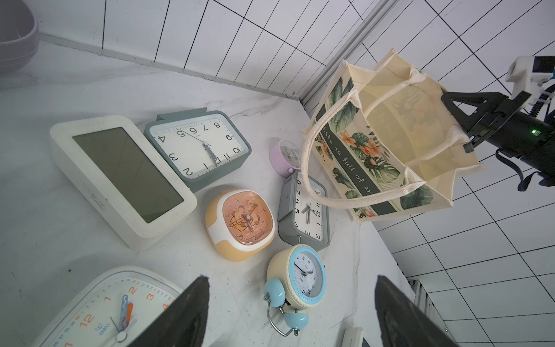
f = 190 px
If the canvas bag at x=403, y=177 were knocked straight sideways toward the closer of the photo's left and right edges, which edge would it head for, left or right?
Answer: right
Would tapping the canvas bag at x=403, y=177 from the right move it closer to the middle of the image?
Answer: yes
If someone viewed this photo upside down, would the grey square analogue alarm clock at x=303, y=219 look lower than the small lilac round clock at x=284, y=153 to them?
Answer: no
